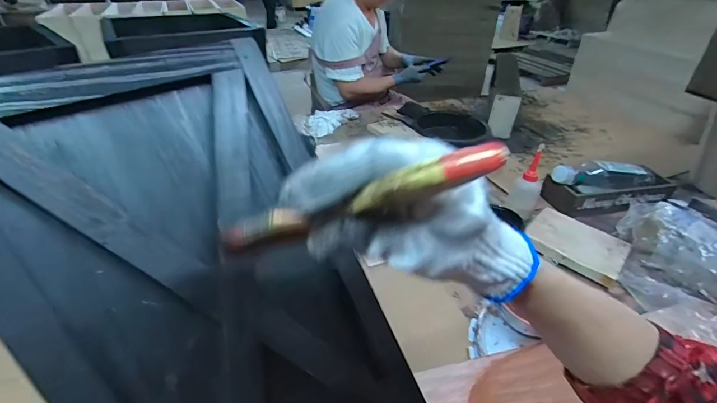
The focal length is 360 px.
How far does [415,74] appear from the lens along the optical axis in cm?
137.3

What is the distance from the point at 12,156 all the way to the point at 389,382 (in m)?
0.31

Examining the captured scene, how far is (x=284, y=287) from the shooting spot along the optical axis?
28.1 centimetres

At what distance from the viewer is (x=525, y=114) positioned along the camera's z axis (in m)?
1.28

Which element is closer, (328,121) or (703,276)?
(703,276)

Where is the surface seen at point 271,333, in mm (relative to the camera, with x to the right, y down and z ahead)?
(-65, 99, 269)

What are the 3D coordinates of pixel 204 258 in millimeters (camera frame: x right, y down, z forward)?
(-110, 41, 256)

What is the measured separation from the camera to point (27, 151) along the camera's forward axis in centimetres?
21.8

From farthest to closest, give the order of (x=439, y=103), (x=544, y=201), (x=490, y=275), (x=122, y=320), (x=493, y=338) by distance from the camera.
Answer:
1. (x=439, y=103)
2. (x=544, y=201)
3. (x=493, y=338)
4. (x=122, y=320)
5. (x=490, y=275)

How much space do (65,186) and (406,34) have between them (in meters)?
2.13

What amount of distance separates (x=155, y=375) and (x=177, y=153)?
6.02 inches

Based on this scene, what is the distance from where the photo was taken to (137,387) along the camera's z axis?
22.4cm

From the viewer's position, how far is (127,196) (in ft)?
0.80

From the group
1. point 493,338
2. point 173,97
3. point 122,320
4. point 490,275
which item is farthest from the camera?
point 493,338

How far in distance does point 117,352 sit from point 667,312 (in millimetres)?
730

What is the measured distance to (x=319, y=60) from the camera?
1.38 meters

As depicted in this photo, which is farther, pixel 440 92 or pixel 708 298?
pixel 440 92

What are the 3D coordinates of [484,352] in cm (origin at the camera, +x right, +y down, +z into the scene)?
(18.2, 21.8, 51.7)

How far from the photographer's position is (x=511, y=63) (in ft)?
4.10

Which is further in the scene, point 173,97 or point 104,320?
point 173,97

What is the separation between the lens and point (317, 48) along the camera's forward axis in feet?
4.45

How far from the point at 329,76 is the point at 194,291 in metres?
1.27

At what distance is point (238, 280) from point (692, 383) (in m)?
0.31
